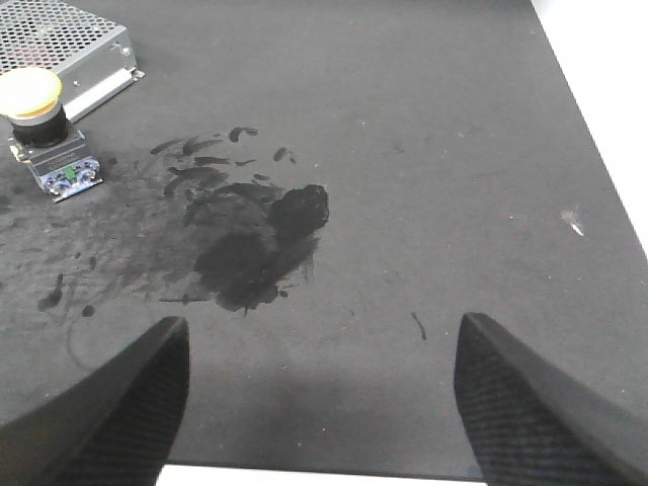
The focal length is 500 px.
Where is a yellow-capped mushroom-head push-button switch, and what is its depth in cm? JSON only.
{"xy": [30, 90], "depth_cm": 28.0}
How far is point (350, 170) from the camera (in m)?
0.356
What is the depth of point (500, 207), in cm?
33.9
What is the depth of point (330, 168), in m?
0.356
